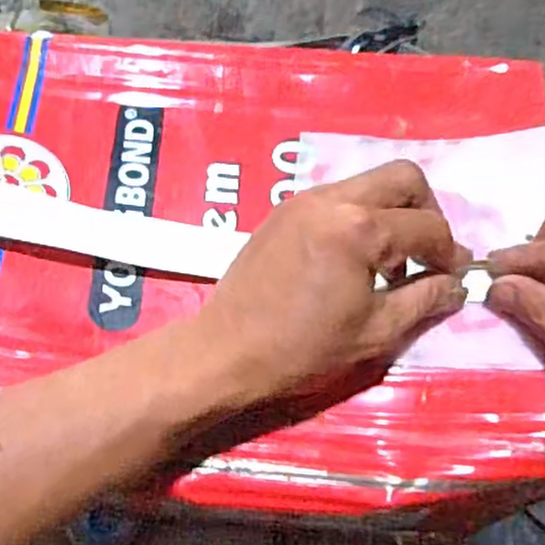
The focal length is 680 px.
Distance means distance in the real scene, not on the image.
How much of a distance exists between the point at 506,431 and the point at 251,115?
21.0 cm

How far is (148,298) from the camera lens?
1.116 feet

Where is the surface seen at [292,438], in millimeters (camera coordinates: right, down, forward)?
(8, 77, 320)

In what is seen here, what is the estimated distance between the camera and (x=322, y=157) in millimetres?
391

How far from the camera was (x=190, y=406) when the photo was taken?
26.6cm

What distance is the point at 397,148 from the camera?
39.7cm

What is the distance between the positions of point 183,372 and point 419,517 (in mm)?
547

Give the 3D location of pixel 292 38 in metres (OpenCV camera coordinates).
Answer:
(0.028, -0.385, 1.161)

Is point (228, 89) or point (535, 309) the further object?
point (228, 89)

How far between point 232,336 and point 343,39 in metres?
0.952

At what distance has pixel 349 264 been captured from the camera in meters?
0.284

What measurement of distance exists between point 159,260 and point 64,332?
0.063 meters

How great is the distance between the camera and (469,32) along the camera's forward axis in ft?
3.790

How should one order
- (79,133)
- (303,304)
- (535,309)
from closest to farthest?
(303,304) < (535,309) < (79,133)

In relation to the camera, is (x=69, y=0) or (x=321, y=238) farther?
(x=69, y=0)

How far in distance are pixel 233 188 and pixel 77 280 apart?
10.0 centimetres

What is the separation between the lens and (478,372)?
1.077 ft

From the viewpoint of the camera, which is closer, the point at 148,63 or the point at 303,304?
the point at 303,304

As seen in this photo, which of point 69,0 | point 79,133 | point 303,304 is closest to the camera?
point 303,304

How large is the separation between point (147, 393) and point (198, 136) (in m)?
0.173

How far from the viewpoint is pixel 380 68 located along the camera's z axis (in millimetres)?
415

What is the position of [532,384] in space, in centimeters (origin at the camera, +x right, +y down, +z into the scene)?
(11.2, 5.0, 32.0)

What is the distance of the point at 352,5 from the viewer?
3.905 feet
